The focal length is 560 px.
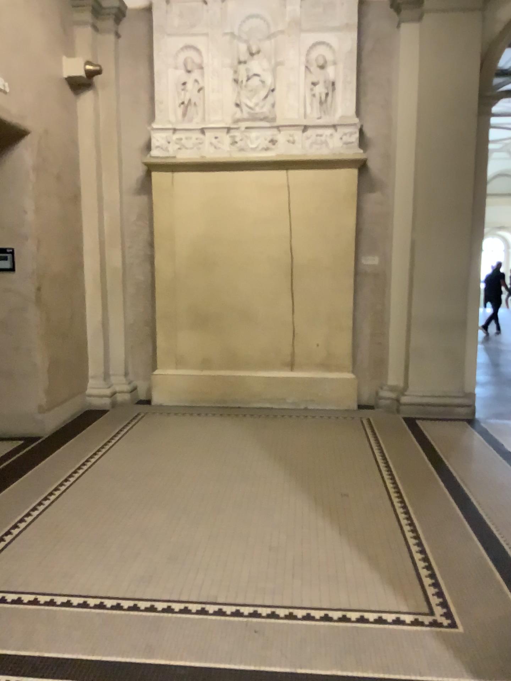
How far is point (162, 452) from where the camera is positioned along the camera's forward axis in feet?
15.1

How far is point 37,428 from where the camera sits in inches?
196

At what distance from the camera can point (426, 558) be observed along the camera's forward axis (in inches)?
117

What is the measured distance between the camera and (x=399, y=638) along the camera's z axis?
7.75ft

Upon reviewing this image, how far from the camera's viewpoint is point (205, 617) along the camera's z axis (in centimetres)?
251

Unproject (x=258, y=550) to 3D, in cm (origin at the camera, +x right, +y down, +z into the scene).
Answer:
(2, 120, 307)

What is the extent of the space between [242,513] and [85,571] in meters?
1.04

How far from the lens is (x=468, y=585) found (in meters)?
2.74

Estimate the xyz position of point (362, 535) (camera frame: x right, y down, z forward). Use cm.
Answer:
(62, 117, 323)

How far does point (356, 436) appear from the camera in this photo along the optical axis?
4996mm

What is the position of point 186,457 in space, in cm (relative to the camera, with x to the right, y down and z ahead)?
(-55, 100, 451)

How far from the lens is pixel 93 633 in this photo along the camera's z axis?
239 cm

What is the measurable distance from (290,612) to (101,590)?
2.99ft

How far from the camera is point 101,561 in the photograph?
295 centimetres

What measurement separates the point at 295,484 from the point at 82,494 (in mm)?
1466

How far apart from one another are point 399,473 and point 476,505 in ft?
2.08
